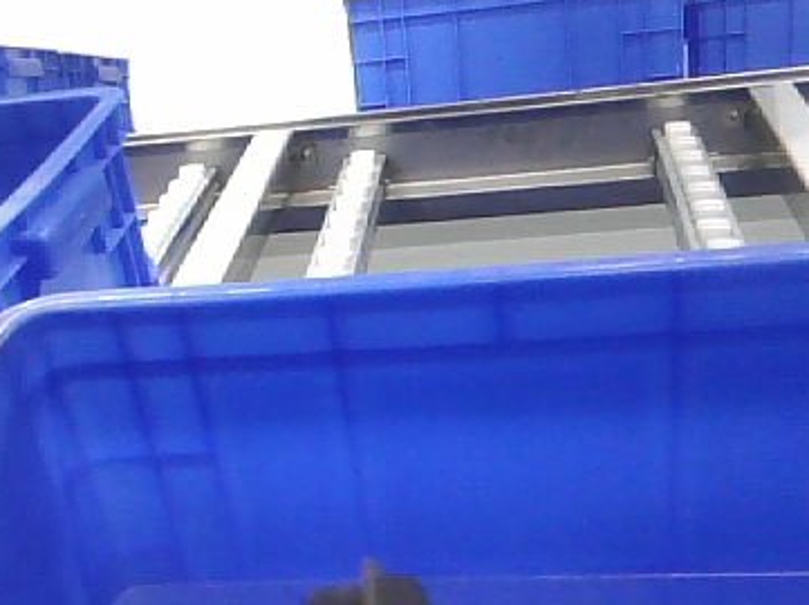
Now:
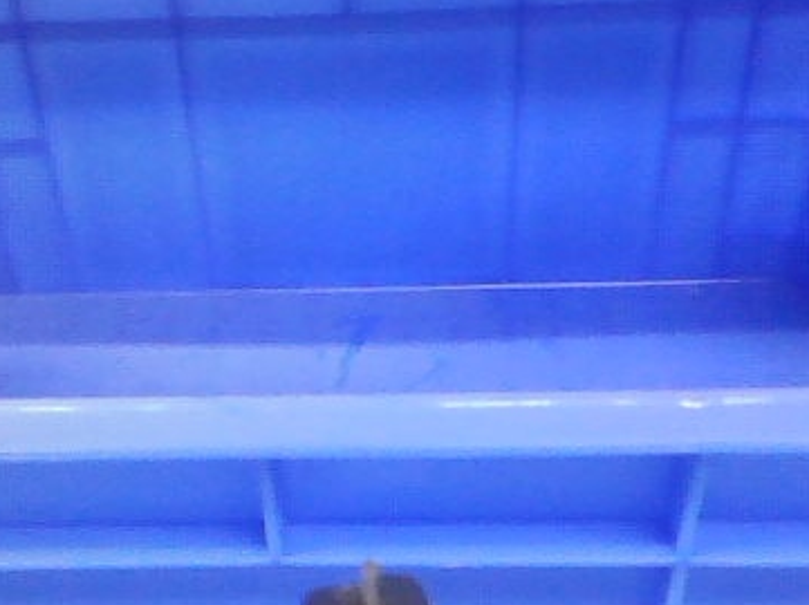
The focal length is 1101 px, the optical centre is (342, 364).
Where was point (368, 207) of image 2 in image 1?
[526, 506]
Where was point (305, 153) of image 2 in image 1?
[463, 460]
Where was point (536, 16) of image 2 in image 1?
[692, 339]
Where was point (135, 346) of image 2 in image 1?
out of view
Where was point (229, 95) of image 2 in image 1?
[388, 412]
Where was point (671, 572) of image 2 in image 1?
out of view
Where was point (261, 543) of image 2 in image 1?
out of view
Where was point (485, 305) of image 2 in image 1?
[649, 600]
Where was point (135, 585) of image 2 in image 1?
out of view
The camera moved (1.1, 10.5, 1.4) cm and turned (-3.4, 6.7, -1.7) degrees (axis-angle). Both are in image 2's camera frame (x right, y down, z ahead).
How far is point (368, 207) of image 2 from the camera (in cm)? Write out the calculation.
In image 1: (526, 506)
Lens distortion: small
Corrected for the turn = (526, 506) rotated by (3.4, -6.7, 1.7) degrees = (392, 442)
Parallax in y = 442 - 207 = 235 px
Pixels from centre = 442 - 364 = 78 px
Depth = (focal length * move down - pixels from centre * move ahead) / parallax = (1101 * 10.5 - 78 * 1.4) / 235 = (11560.5 - 109.2) / 235 = 11451.3 / 235 = 48.7 cm
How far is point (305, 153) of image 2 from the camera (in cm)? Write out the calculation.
In image 1: (463, 460)
Lens distortion: small
Corrected for the turn = (463, 460) rotated by (3.4, -6.7, 1.7) degrees = (332, 396)
Parallax in y = 396 - 153 = 243 px
Pixels from centre = 396 - 364 = 32 px
Depth = (focal length * move down - pixels from centre * move ahead) / parallax = (1101 * 10.5 - 32 * 1.4) / 243 = (11560.5 - 44.8) / 243 = 11515.7 / 243 = 47.4 cm
